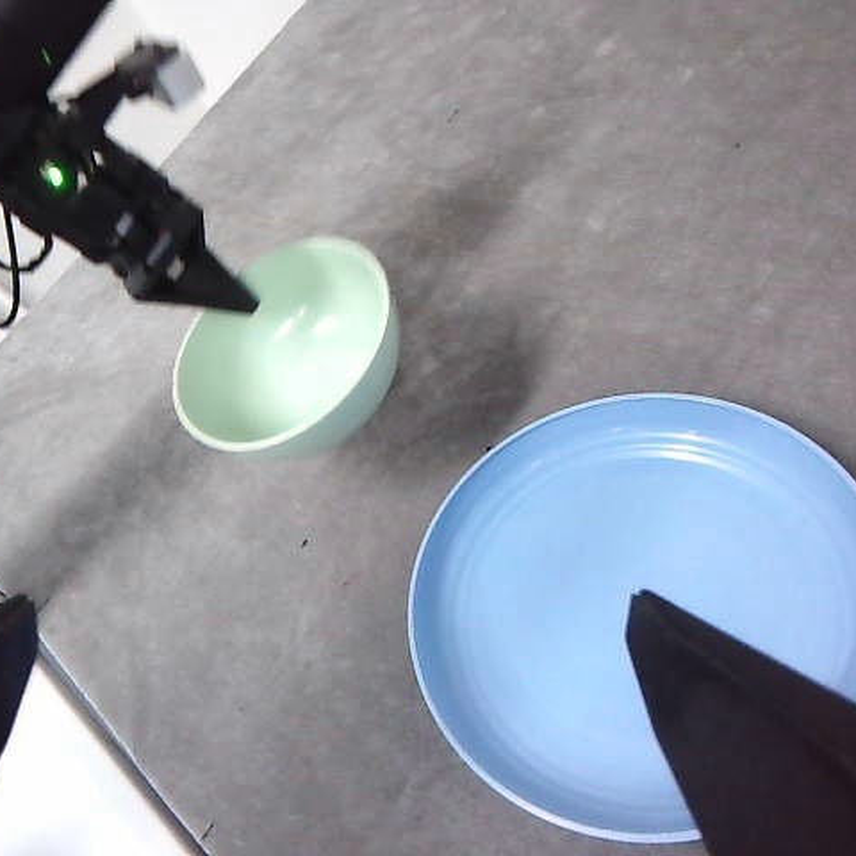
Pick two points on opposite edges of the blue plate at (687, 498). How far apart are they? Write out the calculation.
Physical size ≈ 19.4 cm
Edge pixels: (452, 745), (841, 467)
Apparent size = √((841 - 452)² + (745 - 467)²) = 478 px
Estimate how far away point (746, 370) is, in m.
0.393
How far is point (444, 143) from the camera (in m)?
0.613
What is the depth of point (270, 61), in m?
0.841
